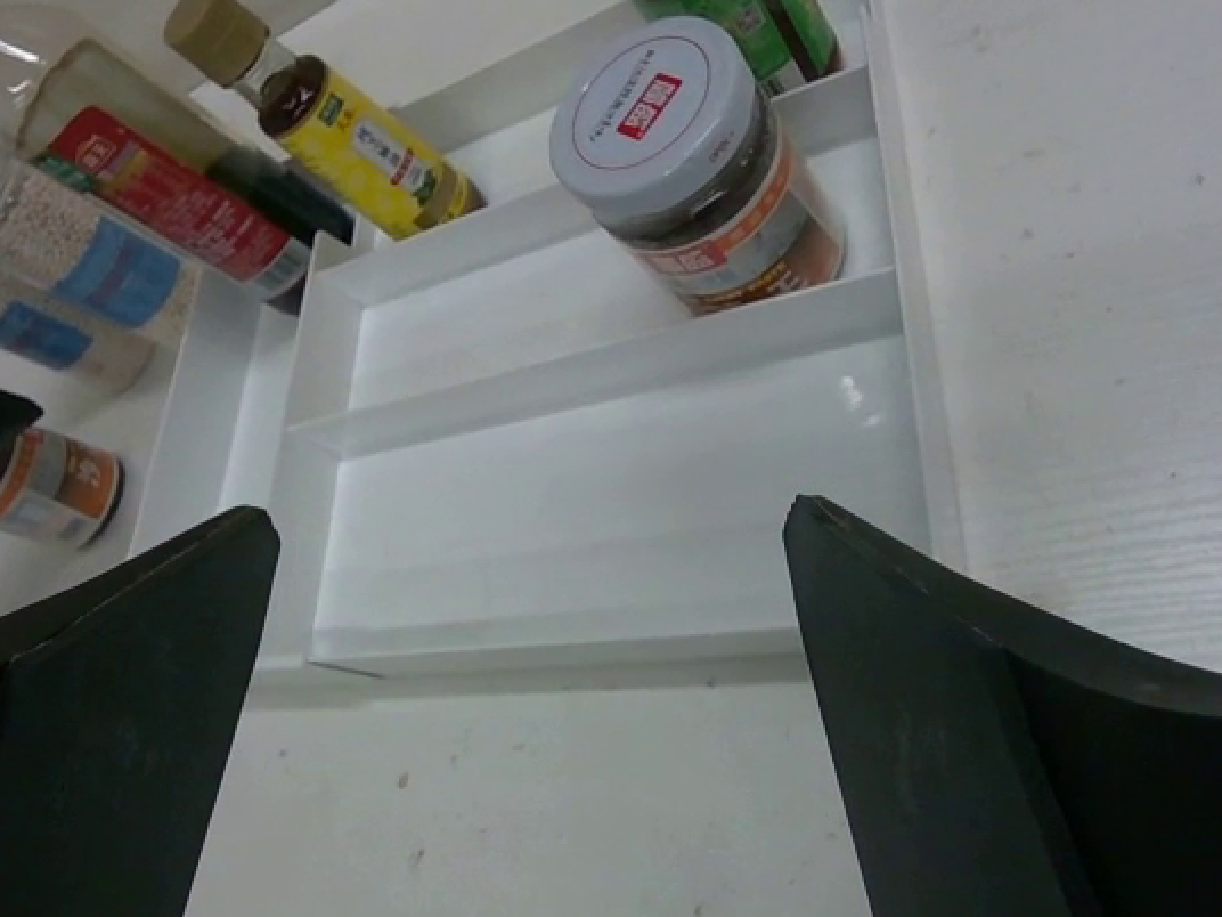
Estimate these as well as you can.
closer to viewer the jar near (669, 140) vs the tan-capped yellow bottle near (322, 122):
The jar.
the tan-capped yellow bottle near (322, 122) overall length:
5in.
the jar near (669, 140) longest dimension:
4in.
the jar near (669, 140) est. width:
2in.
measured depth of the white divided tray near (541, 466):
14in.
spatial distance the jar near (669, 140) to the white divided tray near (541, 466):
6in.
